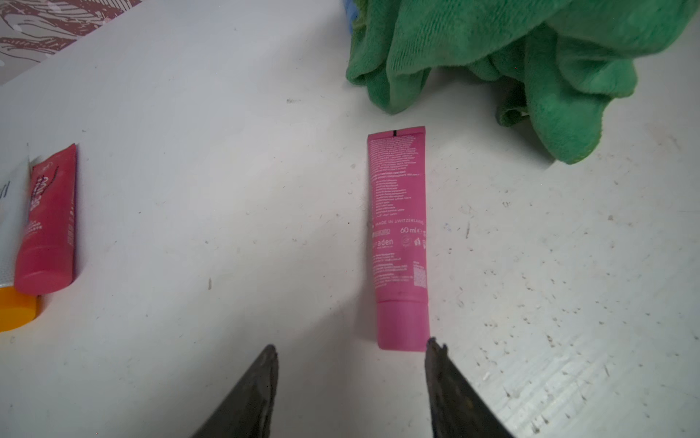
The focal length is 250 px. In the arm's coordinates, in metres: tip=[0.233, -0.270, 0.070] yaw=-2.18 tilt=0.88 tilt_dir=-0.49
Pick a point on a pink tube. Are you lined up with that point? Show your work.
Pink tube: pixel (397, 148)
Going straight down, the gripper lands at: (363, 344)
Offset right in the picture ≈ 0.030 m
Offset up in the picture ≈ 0.126 m
Picture right, in the arm's axes = (cos(yaw), sin(yaw)) = (cos(-2.18), sin(-2.18)) = (-0.572, -0.820)
Picture up, in the arm's axes = (-sin(yaw), cos(yaw)) = (0.820, -0.572)
Move = offset right * picture right + offset up * picture up = 0.030 * (-0.572, -0.820) + 0.126 * (0.820, -0.572) = (0.086, -0.097) m
Goal = tip + move = (0.233, -0.270) + (0.086, -0.097) = (0.319, -0.367) m
Length of the move = sqrt(0.086^2 + (-0.097)^2) = 0.130 m
Lined up (within 0.02 m)? 0.130 >= 0.02, so no
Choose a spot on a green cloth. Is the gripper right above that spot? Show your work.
Green cloth: pixel (565, 46)
Going straight down, the gripper lands at: (363, 344)
Offset right in the picture ≈ 0.108 m
Offset up in the picture ≈ 0.125 m
Picture right, in the arm's axes = (cos(yaw), sin(yaw)) = (cos(-2.18), sin(-2.18)) = (-0.572, -0.820)
Picture up, in the arm's axes = (-sin(yaw), cos(yaw)) = (0.820, -0.572)
Move = offset right * picture right + offset up * picture up = 0.108 * (-0.572, -0.820) + 0.125 * (0.820, -0.572) = (0.041, -0.160) m
Goal = tip + move = (0.233, -0.270) + (0.041, -0.160) = (0.274, -0.430) m
Length of the move = sqrt(0.041^2 + (-0.160)^2) = 0.165 m
Lined up (within 0.02 m)? 0.165 >= 0.02, so no
